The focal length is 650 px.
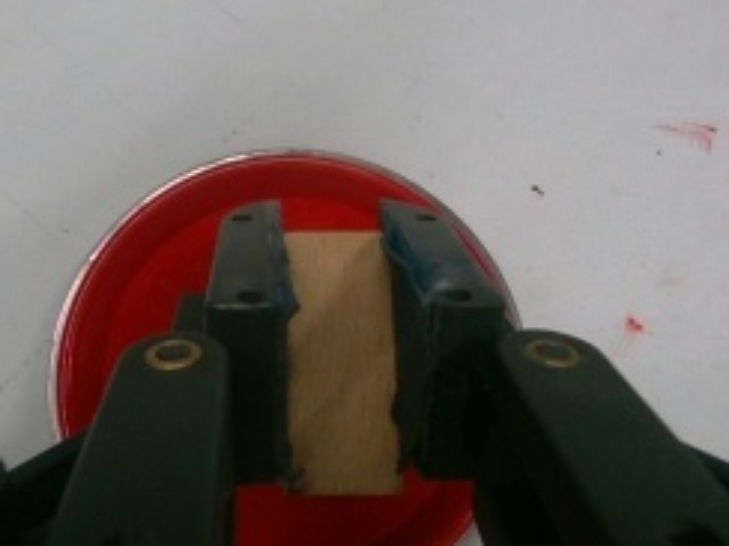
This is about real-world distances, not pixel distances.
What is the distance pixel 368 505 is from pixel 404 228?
0.04 metres

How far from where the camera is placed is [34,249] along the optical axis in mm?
121

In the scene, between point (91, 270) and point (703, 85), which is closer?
point (91, 270)

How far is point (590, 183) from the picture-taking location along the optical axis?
0.14 metres

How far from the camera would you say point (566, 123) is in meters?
0.14

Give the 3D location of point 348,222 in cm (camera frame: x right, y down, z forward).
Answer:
(-0.3, -0.9, 11.6)

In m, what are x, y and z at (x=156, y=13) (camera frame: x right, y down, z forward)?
(-0.045, -0.056, 0.137)

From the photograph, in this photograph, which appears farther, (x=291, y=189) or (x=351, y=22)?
(x=351, y=22)

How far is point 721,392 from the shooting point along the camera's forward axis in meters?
0.13

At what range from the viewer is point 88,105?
130mm

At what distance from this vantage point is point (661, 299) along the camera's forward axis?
130 mm

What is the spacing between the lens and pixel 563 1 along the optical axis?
5.76 inches

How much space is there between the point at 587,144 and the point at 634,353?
0.141 ft

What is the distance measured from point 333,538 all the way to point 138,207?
64mm

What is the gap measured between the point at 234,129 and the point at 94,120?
29mm

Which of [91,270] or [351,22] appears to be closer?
[91,270]

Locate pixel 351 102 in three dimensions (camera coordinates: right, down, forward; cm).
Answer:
(-0.3, -3.5, 13.5)

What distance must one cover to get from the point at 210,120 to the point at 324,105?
23mm

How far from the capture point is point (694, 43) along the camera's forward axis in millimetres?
146

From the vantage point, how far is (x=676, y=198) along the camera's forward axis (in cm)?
13.6

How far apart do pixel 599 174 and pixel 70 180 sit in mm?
106
